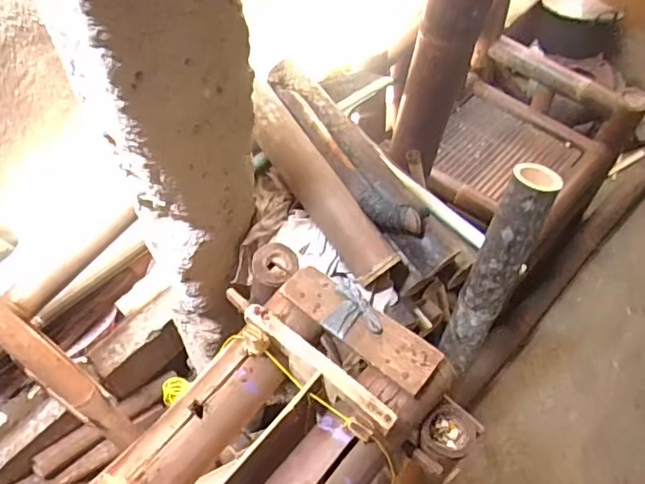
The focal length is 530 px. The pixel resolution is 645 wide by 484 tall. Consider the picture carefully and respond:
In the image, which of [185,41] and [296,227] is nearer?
[185,41]

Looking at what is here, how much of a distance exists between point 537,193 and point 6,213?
4.274ft

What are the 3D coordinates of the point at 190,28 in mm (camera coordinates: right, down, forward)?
(-132, -214, 528)

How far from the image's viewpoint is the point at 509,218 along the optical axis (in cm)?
75.3

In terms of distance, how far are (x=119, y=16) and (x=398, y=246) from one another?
525 mm

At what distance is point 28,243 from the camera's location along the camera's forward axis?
144.9 centimetres

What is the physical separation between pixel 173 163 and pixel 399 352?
34.8cm

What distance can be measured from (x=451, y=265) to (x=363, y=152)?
22.9 cm

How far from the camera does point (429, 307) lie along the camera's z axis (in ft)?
4.016

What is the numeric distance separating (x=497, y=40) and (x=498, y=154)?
0.336 meters

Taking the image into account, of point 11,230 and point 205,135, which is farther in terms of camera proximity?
point 11,230

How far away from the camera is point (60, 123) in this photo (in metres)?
1.337

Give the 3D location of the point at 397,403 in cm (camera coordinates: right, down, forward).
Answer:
(7.4, 16.0, 53.1)

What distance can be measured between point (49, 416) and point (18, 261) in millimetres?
527

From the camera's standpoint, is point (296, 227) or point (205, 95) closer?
point (205, 95)

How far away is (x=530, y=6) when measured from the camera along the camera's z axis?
78.95 inches

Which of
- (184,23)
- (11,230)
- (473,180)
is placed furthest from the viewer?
(473,180)

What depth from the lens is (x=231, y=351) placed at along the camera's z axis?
565 millimetres

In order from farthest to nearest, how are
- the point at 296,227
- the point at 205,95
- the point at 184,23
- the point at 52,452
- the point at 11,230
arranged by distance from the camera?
1. the point at 11,230
2. the point at 52,452
3. the point at 296,227
4. the point at 205,95
5. the point at 184,23

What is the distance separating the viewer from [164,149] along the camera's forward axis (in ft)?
2.017

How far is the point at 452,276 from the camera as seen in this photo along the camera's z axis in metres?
0.860

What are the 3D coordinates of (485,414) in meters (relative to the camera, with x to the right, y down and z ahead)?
(0.465, 0.494, 1.545)

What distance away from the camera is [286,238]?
0.832m
